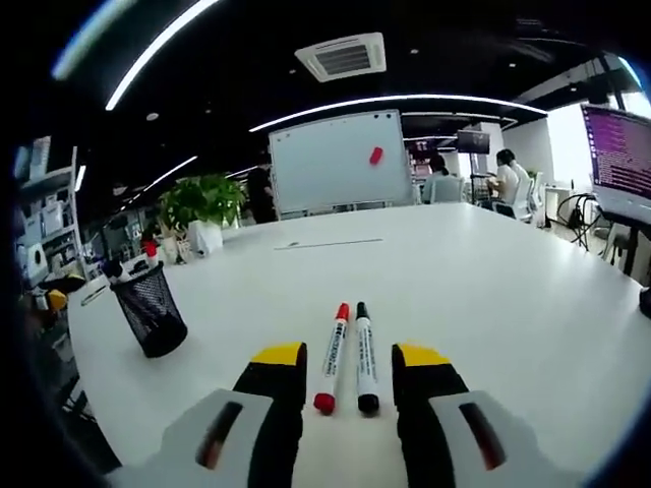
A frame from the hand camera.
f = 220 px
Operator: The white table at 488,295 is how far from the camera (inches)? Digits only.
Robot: 8.3
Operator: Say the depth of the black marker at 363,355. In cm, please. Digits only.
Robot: 16.0
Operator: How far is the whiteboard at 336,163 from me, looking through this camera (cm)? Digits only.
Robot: 130.9
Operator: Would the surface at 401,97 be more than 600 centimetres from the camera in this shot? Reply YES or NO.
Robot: NO
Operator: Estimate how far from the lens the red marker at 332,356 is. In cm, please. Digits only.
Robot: 15.9
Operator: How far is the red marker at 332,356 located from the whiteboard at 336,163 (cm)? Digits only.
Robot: 131.5
